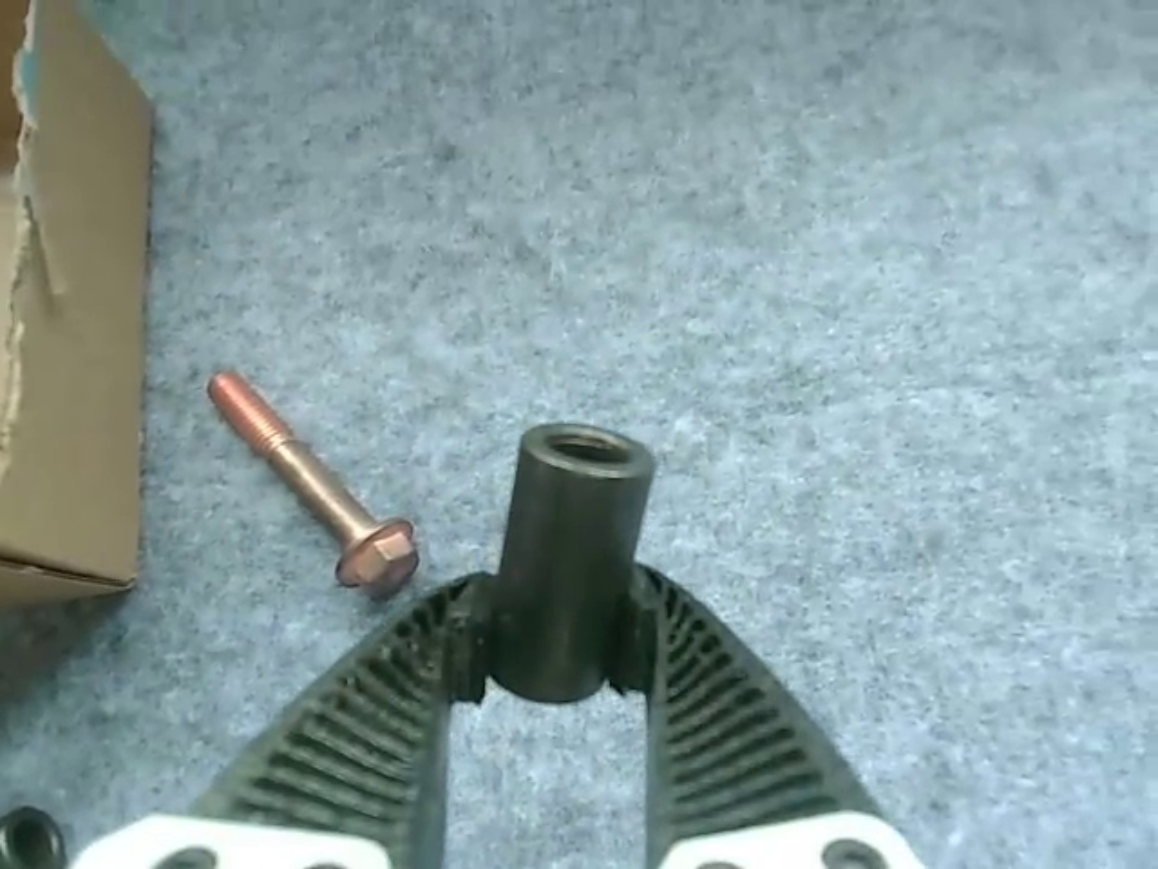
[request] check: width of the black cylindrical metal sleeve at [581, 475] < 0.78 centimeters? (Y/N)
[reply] N.
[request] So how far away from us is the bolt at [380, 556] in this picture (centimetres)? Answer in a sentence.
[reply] It's 18.5 centimeters away.
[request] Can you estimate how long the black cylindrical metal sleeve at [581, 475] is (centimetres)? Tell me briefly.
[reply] 4.0 centimeters or so.
